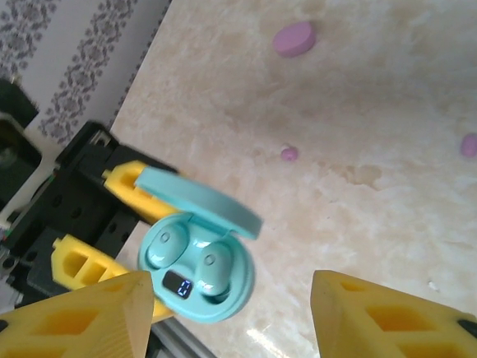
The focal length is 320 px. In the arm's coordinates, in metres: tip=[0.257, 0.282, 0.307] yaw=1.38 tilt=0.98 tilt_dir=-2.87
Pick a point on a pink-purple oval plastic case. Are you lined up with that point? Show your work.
Pink-purple oval plastic case: at (294, 39)
Spot straight below the gripper: (392, 290)
Gap right in the image ≈ -0.065 m
Gap up in the image ≈ 0.331 m
Image right, in the arm's axes = (cos(yaw), sin(yaw)) = (cos(1.38), sin(1.38)) = (0.190, 0.982)
Image up, in the arm's axes = (-sin(yaw), cos(yaw)) = (-0.982, 0.190)
Move = gap right × image right + gap up × image up = -0.065 × (0.190, 0.982) + 0.331 × (-0.982, 0.190) = (-0.337, -0.001) m
New position = tip + move = (0.257, 0.282) + (-0.337, -0.001) = (-0.080, 0.281) m
Length of the move = √((-0.337)² + (-0.001)²) = 0.337 m
Lined up (within 0.02 m)? 0.337 ≥ 0.02, so no
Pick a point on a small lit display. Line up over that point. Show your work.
Small lit display: at (179, 288)
Spot straight below the gripper: (392, 290)
Gap right in the image ≈ -0.046 m
Gap up in the image ≈ 0.000 m
Image right, in the arm's axes = (cos(yaw), sin(yaw)) = (cos(1.38), sin(1.38)) = (0.190, 0.982)
Image up, in the arm's axes = (-sin(yaw), cos(yaw)) = (-0.982, 0.190)
Move = gap right × image right + gap up × image up = -0.046 × (0.190, 0.982) + 0.000 × (-0.982, 0.190) = (-0.009, -0.045) m
New position = tip + move = (0.257, 0.282) + (-0.009, -0.045) = (0.248, 0.237) m
Length of the move = √((-0.009)² + (-0.045)²) = 0.046 m
Already lined up (within 0.02 m)? 0.046 ≥ 0.02, so no
